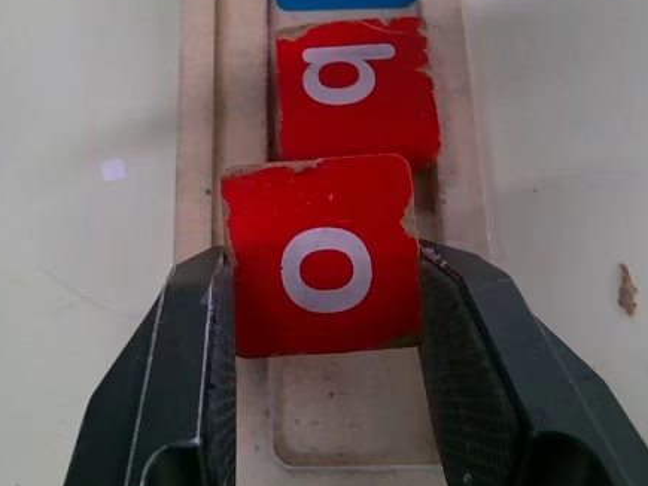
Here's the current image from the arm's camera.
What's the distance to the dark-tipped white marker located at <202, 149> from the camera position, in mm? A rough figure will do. Not in frame
